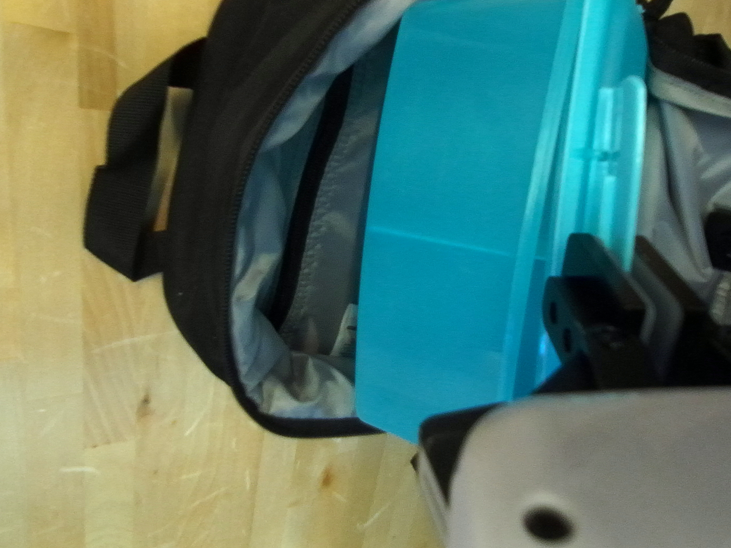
How far does the camera sit from point (267, 324)? Measure in mm. Format: JSON
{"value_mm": 260}
Distance from point (267, 324) to point (224, 141)? Measure in mm. Format: JSON
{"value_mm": 84}
Does point (60, 63) lie farther from the camera than point (121, 353)? Format: JSON
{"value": false}
Please determine whether point (224, 141) is closer to the camera than point (32, 271). Format: JSON
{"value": true}
how far apart point (10, 48) and point (60, 63)
Measure in mm. Format: JSON
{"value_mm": 19}
depth from camera for point (10, 48)
Measure in mm. Format: JSON
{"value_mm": 239}
